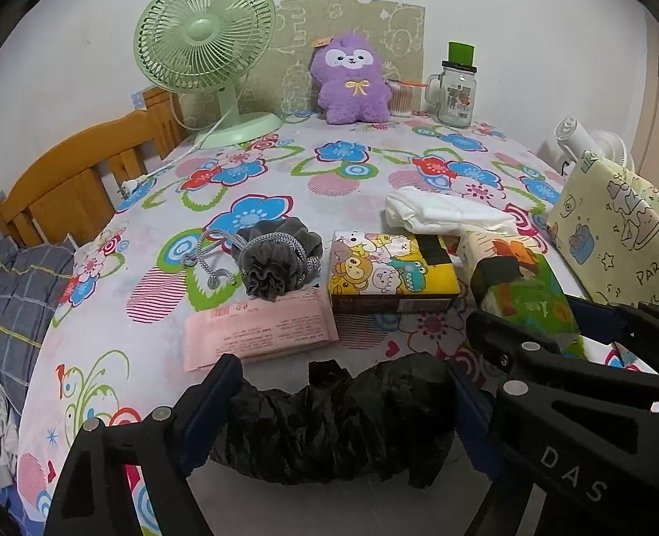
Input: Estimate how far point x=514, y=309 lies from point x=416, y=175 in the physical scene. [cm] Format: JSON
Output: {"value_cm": 22.5}
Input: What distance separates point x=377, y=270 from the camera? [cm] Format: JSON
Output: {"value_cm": 15.3}
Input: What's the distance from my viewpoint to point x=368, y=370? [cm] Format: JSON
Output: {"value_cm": 10.2}
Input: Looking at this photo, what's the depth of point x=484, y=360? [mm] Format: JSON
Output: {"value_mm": 133}
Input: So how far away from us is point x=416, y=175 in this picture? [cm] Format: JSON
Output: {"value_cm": 29.2}
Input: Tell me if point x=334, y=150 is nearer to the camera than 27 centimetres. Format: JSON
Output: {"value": false}
